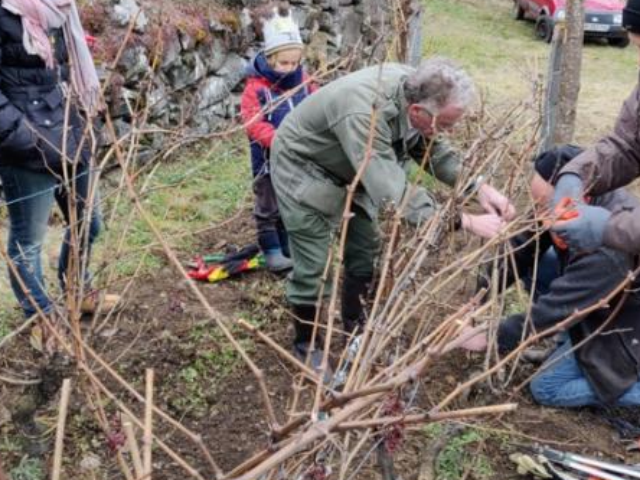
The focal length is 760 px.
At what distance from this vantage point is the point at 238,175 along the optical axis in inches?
225

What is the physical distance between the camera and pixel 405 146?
110 inches

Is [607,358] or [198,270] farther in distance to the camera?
[198,270]

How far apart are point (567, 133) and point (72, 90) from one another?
3464mm

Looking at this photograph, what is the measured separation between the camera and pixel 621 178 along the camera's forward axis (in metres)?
2.64

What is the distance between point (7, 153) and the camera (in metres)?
2.66

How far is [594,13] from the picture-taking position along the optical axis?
40.5 ft

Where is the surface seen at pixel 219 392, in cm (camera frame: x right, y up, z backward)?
(-41, -63, -312)

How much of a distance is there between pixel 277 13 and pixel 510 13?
11.2 meters

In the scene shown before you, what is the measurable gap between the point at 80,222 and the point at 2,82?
60 cm

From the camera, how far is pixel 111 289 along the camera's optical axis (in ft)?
12.8

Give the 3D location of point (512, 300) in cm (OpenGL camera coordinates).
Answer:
(102, -32, -413)

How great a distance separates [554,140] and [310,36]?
12.6 feet

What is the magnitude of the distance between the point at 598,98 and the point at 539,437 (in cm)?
702

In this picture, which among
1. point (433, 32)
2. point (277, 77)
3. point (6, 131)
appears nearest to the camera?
point (6, 131)

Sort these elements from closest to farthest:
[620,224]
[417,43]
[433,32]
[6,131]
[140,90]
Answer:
1. [620,224]
2. [6,131]
3. [140,90]
4. [417,43]
5. [433,32]

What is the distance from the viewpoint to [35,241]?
9.46 feet

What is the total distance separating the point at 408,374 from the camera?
3.48 ft

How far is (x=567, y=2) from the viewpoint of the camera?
15.3ft

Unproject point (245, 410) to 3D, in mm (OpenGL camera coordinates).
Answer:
(-298, -672, -3028)

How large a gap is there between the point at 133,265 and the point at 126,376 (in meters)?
0.94

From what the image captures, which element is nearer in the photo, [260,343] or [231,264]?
[260,343]

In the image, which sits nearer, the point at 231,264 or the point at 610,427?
the point at 610,427
